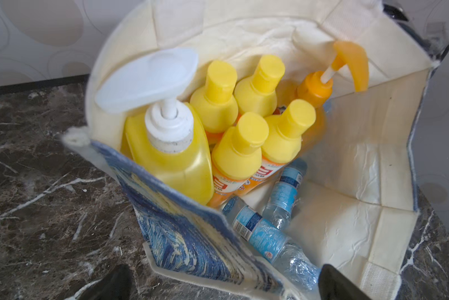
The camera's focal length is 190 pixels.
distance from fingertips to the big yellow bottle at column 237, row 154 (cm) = 10
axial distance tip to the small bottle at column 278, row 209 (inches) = 8
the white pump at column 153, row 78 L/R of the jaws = left
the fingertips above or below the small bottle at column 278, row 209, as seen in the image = below
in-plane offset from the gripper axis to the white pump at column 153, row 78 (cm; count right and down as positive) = [-4, -8]
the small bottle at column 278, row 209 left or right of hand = right
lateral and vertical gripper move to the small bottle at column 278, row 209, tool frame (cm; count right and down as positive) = [10, 13]
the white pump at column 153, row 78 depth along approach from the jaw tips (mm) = 41
